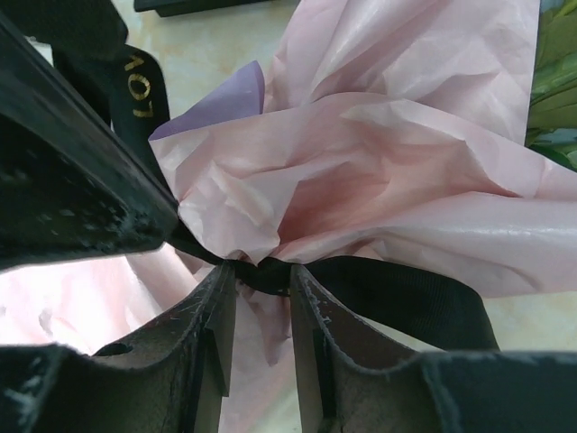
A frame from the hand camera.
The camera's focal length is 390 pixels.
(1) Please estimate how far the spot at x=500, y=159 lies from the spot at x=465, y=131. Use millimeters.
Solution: Best guess: 14 millimeters.
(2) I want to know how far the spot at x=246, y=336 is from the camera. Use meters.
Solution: Roughly 0.149 meters from the viewpoint.
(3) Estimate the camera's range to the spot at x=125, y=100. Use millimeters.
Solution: It's roughly 131 millimeters from the lens.
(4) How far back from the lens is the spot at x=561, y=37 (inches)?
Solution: 5.1 inches or so.
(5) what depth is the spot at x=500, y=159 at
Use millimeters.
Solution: That's 125 millimeters.
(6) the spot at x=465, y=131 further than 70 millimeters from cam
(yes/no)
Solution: yes
